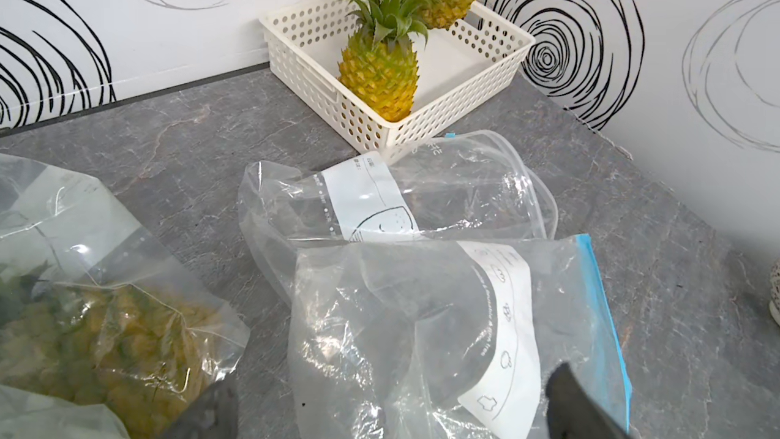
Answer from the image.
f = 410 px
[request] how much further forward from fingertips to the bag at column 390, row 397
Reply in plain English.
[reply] The gripper's remaining advance to be level with the bag at column 390, row 397 is 97 millimeters.
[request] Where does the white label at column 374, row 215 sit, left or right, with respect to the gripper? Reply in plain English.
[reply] Relative to the end effector, the white label at column 374, row 215 falls on the left.
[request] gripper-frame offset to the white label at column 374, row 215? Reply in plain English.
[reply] The hand-frame displacement from the fingertips to the white label at column 374, row 215 is 14 millimeters to the left, 138 millimeters down and 280 millimeters forward.
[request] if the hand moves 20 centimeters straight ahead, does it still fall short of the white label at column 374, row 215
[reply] yes
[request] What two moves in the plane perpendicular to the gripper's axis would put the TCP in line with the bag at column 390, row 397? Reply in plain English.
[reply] The sideways and vertical offset from the gripper's axis to the bag at column 390, row 397 is 1 millimeter to the right and 137 millimeters down.
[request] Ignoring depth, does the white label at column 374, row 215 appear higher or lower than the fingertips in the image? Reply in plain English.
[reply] In the image, the white label at column 374, row 215 appears higher than the fingertips.
